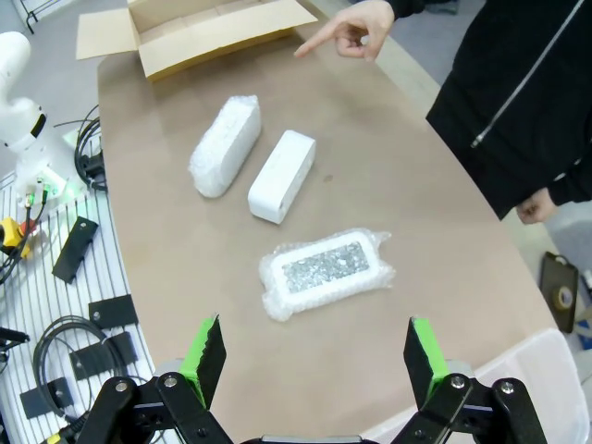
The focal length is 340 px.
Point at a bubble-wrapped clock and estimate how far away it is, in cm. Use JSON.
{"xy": [326, 268], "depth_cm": 42.5}
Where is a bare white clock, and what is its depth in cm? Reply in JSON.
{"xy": [282, 177], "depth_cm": 45.9}
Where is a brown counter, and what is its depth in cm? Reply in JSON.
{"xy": [416, 185], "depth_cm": 53.7}
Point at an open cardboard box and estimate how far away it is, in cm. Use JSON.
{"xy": [214, 31], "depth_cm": 55.0}
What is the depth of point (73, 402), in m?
0.50
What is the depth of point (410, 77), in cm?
186.5
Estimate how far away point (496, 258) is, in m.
0.48
